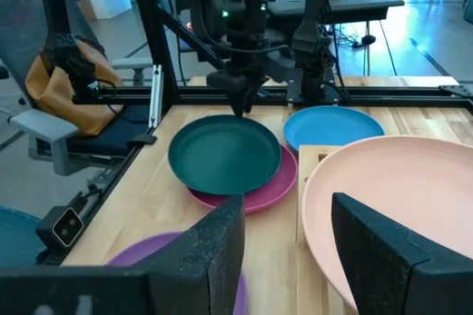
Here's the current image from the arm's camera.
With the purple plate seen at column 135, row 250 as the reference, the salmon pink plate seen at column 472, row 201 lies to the right in the picture.
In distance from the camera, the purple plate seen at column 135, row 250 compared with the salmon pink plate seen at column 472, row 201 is farther.
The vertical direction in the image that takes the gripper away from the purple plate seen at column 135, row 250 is up.
